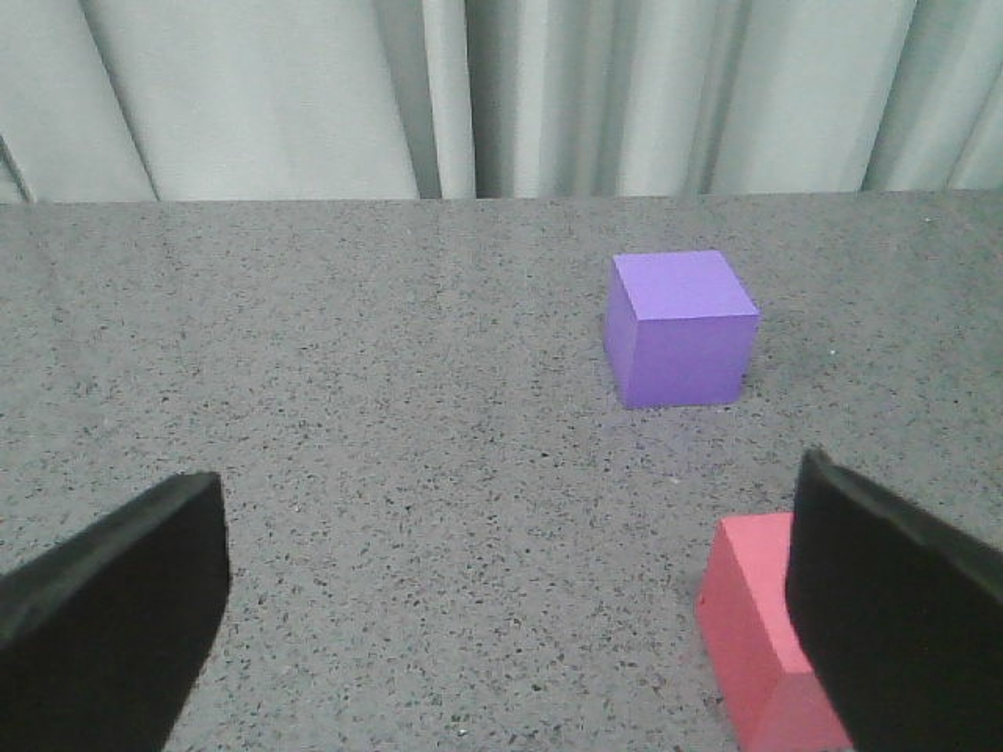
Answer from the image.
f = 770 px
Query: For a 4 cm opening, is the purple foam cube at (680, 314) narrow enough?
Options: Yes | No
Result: No
